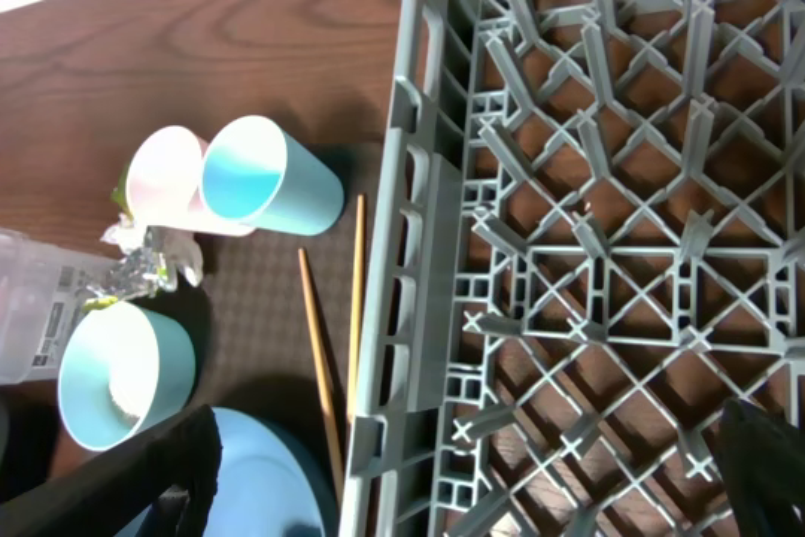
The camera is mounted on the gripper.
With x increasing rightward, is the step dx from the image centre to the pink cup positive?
no

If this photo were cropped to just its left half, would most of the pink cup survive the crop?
yes

